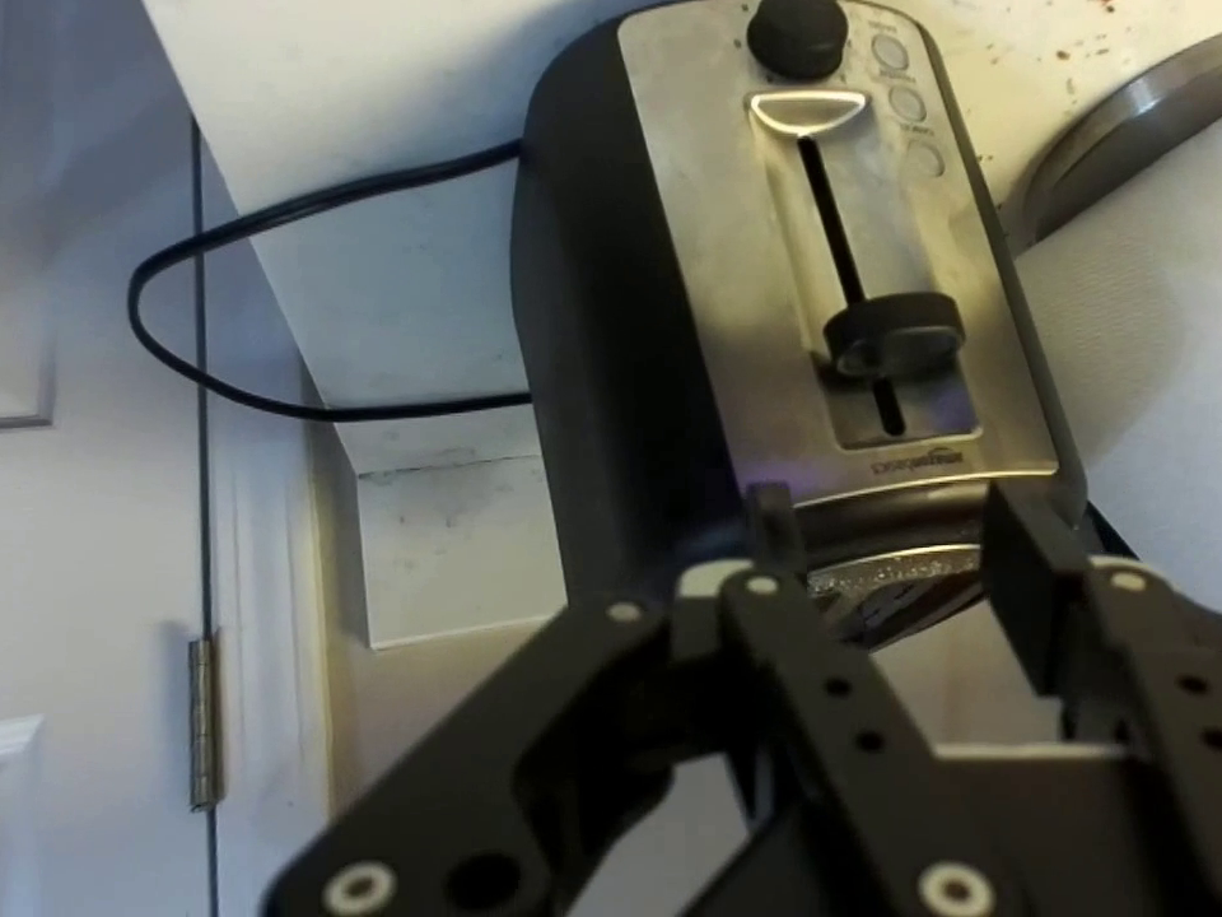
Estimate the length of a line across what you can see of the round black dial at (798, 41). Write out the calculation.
Real size ≈ 2.8 cm
Endpoints: (747, 41), (845, 41)
Size in pixels = 845 - 747 = 98 px
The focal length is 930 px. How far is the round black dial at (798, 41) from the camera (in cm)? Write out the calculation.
Depth = focal length × real size / size in pixels = 930 × 2.8 / 98 = 26.6 cm
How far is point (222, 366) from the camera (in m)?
0.612
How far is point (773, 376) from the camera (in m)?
0.238
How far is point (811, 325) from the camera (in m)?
0.248
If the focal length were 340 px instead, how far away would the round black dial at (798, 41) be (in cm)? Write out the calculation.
Depth = focal length × real size / size in pixels = 340 × 2.8 / 98 = 9.7 cm
